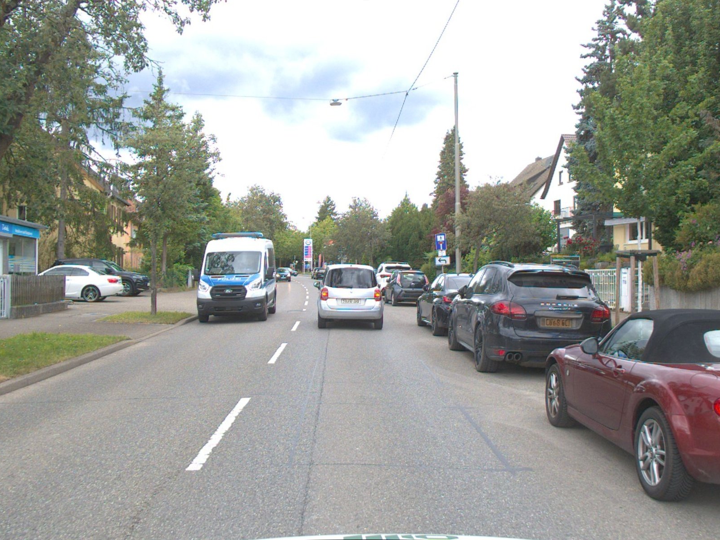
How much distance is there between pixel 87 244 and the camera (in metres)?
40.8

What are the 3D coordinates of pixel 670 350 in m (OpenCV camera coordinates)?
(2.29, 0.57, 5.34)

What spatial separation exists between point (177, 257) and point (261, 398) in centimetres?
4091

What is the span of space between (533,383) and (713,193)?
42.3 ft

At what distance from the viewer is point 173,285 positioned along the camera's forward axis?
42460 mm

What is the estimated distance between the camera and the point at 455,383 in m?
9.72

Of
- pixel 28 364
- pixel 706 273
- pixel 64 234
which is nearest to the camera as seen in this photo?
pixel 28 364

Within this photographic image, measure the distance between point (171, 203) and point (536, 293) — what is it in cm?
1389

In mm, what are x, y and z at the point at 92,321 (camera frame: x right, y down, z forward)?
(-7434, 1354, 20202)

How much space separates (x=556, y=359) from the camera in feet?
25.0

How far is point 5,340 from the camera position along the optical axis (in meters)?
14.4

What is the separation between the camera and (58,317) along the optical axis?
21.1 m

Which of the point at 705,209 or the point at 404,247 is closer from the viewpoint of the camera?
the point at 705,209

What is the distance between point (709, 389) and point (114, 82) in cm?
1347

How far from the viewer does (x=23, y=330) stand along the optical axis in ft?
55.3

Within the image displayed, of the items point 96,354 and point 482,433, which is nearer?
point 482,433

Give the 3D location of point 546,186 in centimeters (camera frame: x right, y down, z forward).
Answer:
(1834, -786, 7154)

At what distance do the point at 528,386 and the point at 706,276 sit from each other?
8843mm

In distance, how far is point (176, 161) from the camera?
2089 cm

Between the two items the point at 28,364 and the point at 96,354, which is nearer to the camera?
the point at 28,364

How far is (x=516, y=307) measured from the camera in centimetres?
1041

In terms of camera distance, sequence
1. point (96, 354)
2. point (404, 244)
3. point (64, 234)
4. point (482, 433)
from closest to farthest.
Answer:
point (482, 433) < point (96, 354) < point (64, 234) < point (404, 244)

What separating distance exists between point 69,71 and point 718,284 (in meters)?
13.9
